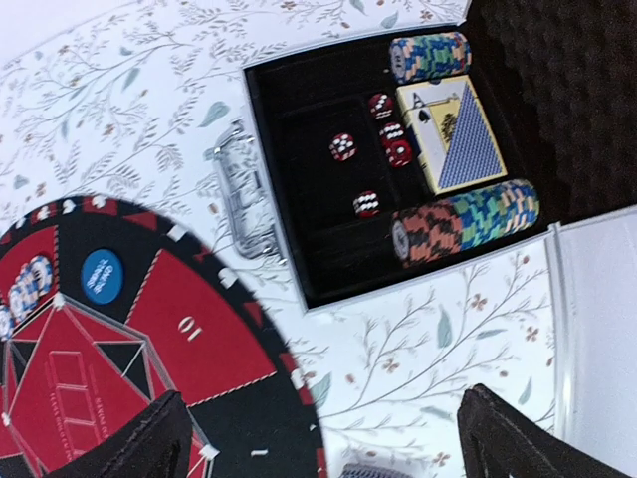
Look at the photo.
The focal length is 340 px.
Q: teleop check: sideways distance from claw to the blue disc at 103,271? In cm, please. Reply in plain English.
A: To line the gripper up with the blue disc at 103,271, it needs to move 19.4 cm left.
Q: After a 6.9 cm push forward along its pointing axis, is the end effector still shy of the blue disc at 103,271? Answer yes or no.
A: yes
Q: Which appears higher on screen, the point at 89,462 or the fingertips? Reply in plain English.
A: In the 2D image, the fingertips appear higher than the point at 89,462.
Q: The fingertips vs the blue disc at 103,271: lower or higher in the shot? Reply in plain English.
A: In the shot, the fingertips appear lower than the blue disc at 103,271.
